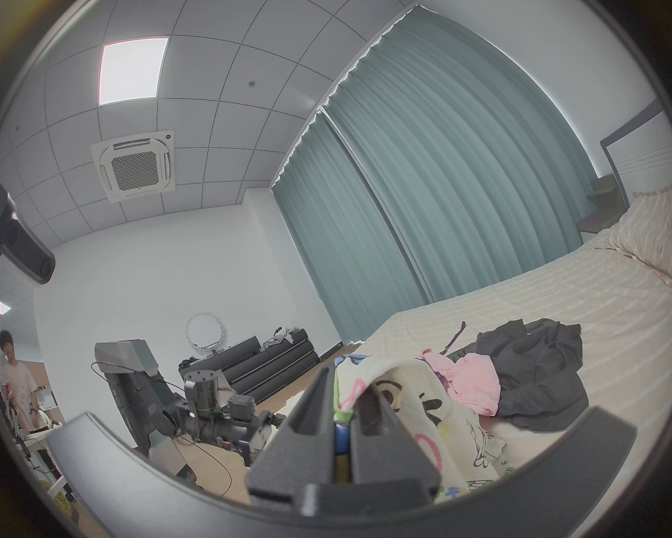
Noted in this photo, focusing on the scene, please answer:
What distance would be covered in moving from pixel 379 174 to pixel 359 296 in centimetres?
139.3

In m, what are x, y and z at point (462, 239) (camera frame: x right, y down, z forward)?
(1.010, -0.236, 1.274)

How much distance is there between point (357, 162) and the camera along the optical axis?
171.8cm

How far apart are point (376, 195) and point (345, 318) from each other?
1.65m

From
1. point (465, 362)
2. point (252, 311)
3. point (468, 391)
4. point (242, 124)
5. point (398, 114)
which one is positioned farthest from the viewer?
point (252, 311)

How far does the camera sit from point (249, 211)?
2.73 m

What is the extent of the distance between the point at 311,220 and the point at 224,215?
5.059 feet

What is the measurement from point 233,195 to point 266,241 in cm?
103.1

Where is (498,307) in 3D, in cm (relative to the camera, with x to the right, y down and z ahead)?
(76.6, 18.3, 67.7)

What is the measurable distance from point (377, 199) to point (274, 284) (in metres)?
1.88

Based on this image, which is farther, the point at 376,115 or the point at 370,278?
the point at 370,278

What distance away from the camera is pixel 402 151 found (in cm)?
138.3

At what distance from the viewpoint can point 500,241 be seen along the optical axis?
3.514 ft

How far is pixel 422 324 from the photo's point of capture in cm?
103.3

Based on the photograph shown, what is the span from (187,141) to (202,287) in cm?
180.3

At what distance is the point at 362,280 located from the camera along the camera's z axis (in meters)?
2.13

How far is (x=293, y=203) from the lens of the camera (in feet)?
8.58

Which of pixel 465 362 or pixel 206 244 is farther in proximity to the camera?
pixel 206 244

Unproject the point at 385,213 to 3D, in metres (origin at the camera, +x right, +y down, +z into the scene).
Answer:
(0.468, -0.527, 1.669)

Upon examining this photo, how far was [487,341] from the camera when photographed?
42.0 centimetres

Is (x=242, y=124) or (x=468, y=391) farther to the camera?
(x=242, y=124)

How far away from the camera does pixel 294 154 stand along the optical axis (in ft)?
7.60

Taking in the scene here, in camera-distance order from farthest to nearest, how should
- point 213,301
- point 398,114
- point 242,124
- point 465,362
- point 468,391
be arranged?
point 213,301, point 242,124, point 398,114, point 465,362, point 468,391
